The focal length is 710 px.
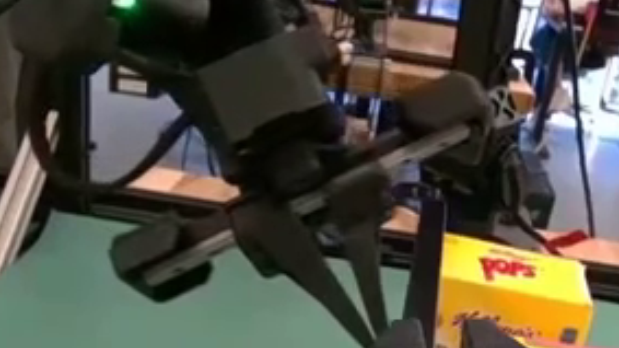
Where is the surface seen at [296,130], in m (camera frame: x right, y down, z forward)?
(-0.005, -0.018, 0.313)

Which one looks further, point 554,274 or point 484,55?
point 484,55

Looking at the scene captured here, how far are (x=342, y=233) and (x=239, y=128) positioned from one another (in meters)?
0.070

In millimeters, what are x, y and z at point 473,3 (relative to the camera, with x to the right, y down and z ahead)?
(126, -130, 548)

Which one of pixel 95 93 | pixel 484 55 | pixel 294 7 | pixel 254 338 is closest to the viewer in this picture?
pixel 294 7

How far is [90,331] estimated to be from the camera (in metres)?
0.483

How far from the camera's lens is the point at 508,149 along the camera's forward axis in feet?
1.897

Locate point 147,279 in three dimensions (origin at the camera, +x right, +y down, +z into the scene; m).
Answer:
(-0.073, 0.048, 0.331)

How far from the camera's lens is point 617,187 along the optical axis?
136.72 inches

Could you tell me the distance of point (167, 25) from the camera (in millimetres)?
322

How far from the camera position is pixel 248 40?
329 mm

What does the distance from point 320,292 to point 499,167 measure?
316 mm

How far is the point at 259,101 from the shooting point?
28.6 centimetres

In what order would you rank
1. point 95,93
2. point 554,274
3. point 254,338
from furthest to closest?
point 95,93, point 254,338, point 554,274

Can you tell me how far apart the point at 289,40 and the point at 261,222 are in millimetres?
81

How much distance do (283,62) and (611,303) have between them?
440 mm

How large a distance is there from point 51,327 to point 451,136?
30.5cm

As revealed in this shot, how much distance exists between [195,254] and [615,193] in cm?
340.7

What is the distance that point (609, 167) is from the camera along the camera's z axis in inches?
147.01

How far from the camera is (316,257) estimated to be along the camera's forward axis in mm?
316

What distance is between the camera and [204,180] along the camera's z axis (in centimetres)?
74.1

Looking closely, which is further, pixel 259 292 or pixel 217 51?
pixel 259 292

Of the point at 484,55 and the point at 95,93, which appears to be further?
the point at 95,93
